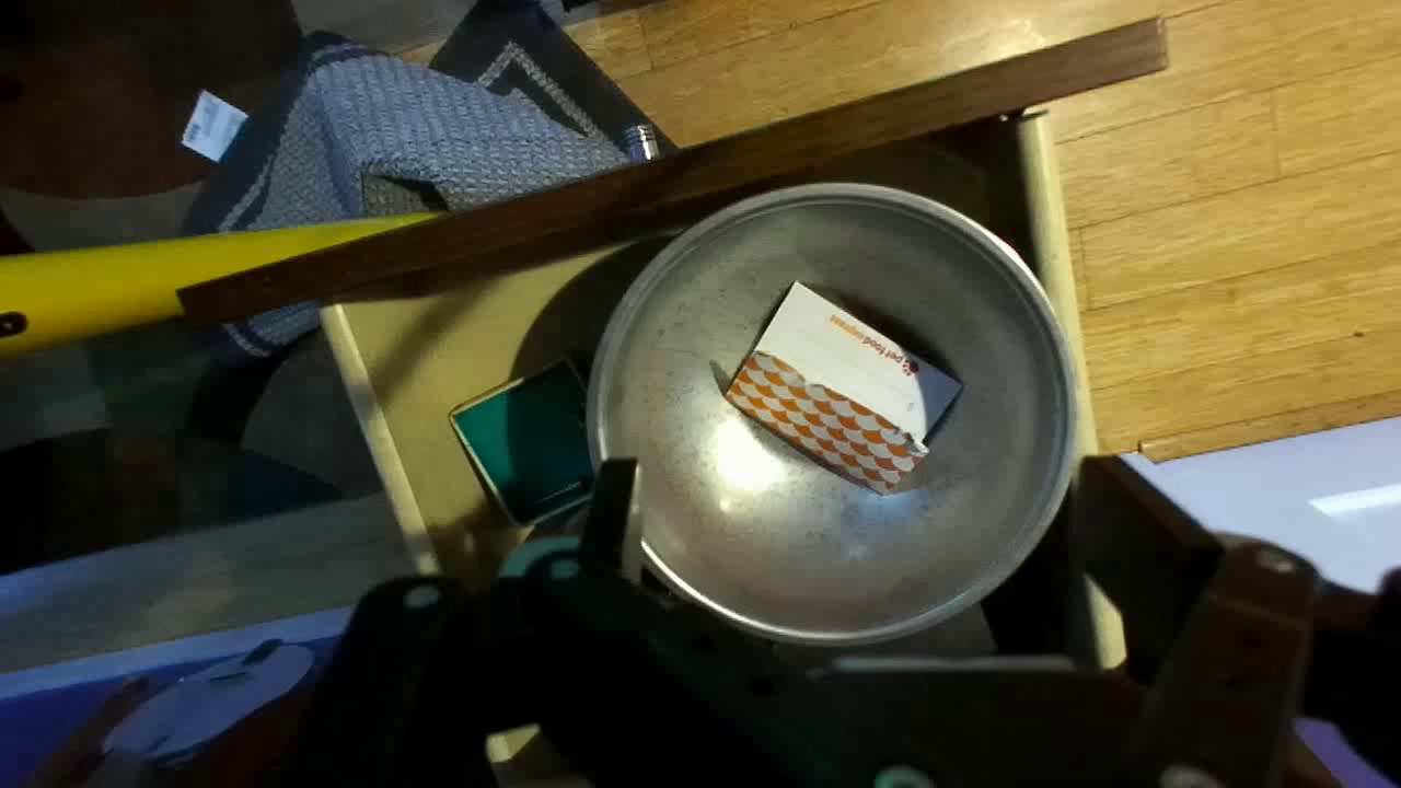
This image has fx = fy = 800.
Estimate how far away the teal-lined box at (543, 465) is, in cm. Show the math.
Actual size ≈ 7.2 cm
Opposite edges: (509, 385), (564, 511)
Size in the image = √((564 − 509)² + (511 − 385)²) = 137 px
Distance = focal length × actual size / size in the image = 800 × 7.2 / 137 = 42.0 cm
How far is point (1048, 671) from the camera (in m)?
0.10
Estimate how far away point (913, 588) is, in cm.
35.8
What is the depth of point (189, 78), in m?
1.37
